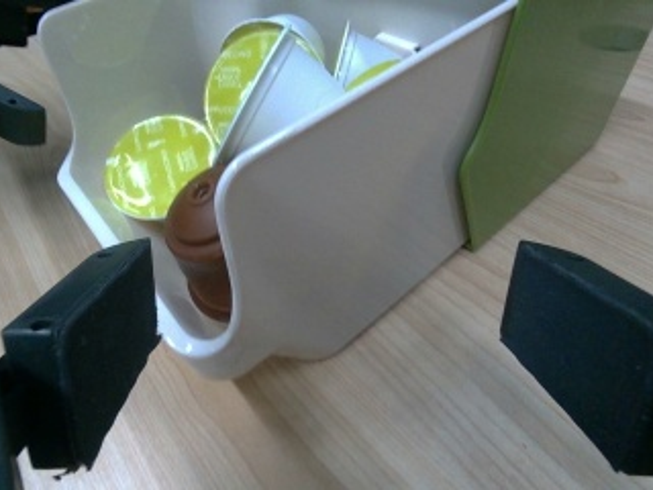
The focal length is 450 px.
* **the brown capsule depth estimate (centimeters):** 12.3
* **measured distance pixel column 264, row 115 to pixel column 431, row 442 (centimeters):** 12.4
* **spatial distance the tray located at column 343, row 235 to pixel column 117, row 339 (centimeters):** 7.4
